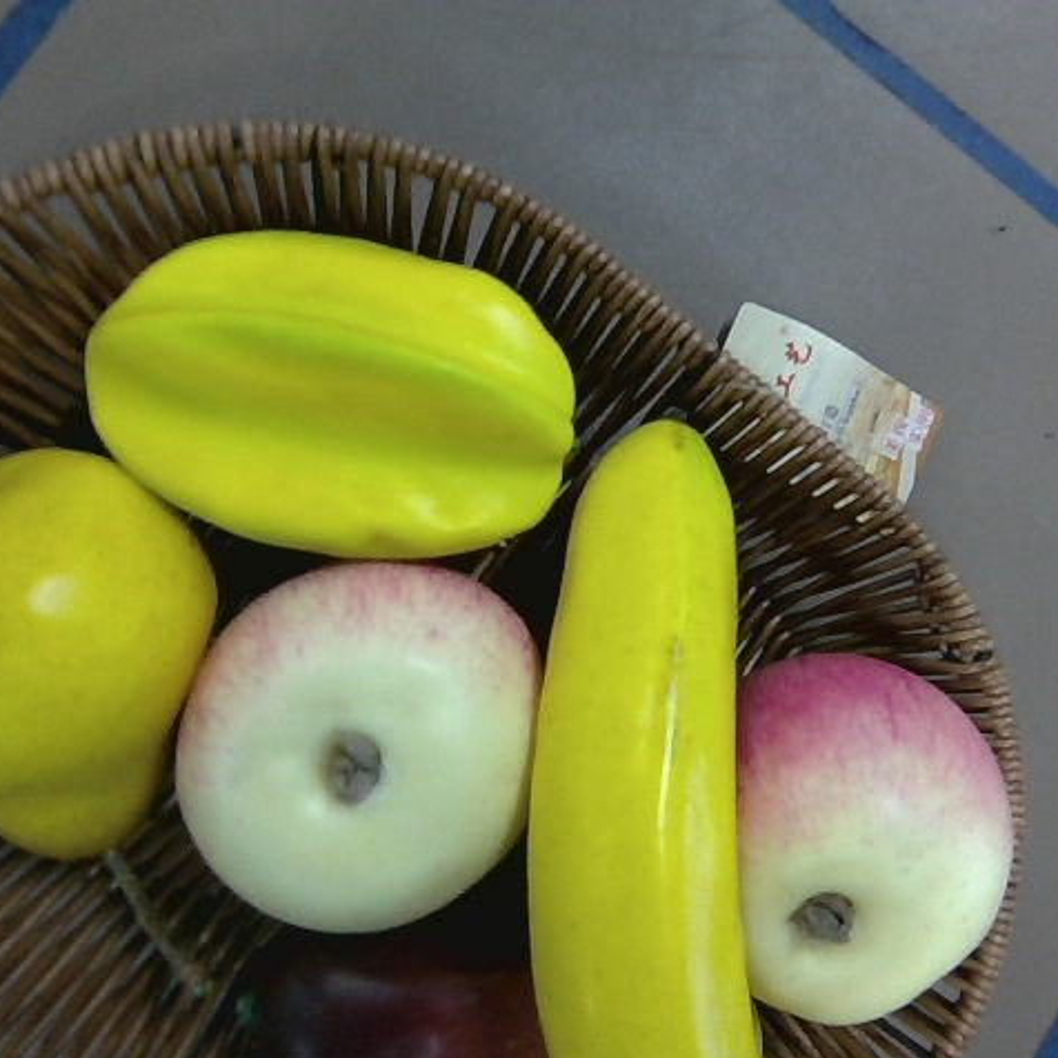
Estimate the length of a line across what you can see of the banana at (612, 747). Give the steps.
True span ~ 3.9 cm
Edge pixels: (537, 751), (732, 742)
Apparent span = sqrt((732 - 537)**2 + (751 - 742)**2) = 195 px
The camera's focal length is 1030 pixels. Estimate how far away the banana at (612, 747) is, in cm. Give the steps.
Distance from the camera = focal length * true span / apparent span = 1030 * 3.9 / 195 = 20.6 cm
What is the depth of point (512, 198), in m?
0.234
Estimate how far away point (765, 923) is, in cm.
21.3
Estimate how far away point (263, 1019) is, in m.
0.223
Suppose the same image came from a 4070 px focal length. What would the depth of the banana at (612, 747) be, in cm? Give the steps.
Distance from the camera = focal length * true span / apparent span = 4070 * 3.9 / 195 = 81.4 cm
